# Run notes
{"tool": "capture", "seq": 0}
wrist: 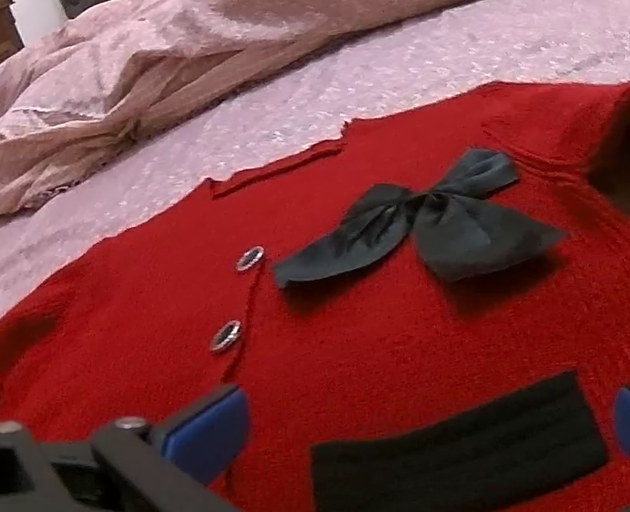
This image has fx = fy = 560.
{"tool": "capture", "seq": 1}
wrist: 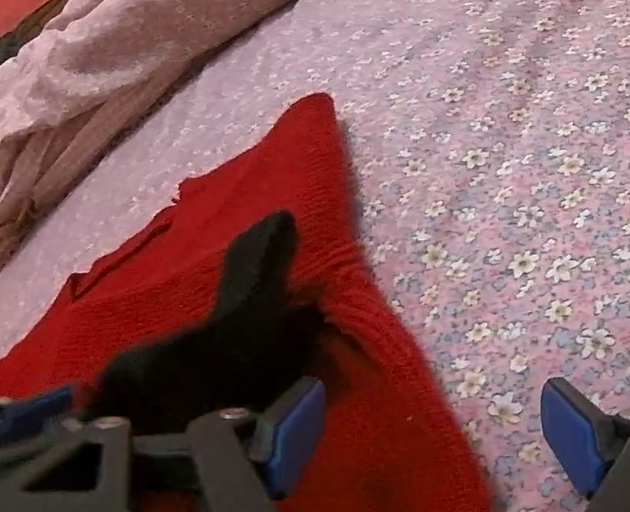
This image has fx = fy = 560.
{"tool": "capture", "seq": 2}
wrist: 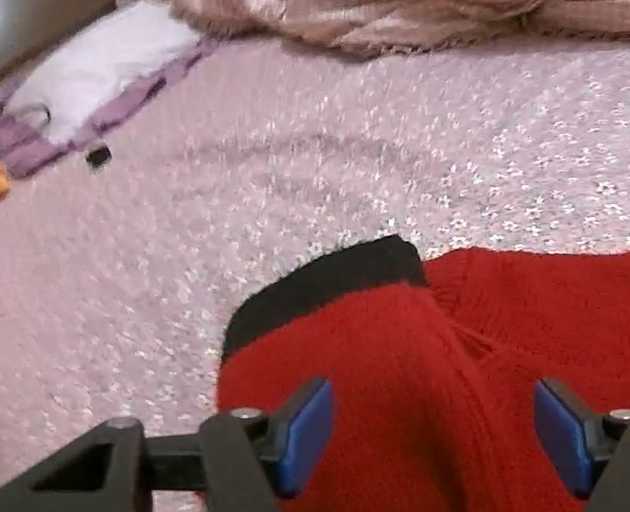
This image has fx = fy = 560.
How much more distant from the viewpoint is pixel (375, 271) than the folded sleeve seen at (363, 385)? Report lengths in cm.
5.9 cm
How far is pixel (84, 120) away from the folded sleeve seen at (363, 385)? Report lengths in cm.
70.7 cm
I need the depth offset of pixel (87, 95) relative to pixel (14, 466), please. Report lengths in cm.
46.5 cm
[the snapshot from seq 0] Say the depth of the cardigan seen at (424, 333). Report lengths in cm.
25.3 cm
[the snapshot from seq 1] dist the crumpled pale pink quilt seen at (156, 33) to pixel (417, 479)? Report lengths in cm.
66.4 cm
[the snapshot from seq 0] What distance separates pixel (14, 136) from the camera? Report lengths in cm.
80.1 cm
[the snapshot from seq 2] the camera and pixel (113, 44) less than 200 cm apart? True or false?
true
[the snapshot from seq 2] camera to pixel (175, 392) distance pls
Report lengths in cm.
32.3 cm
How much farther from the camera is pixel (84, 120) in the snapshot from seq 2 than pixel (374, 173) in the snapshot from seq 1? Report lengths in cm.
45.7 cm
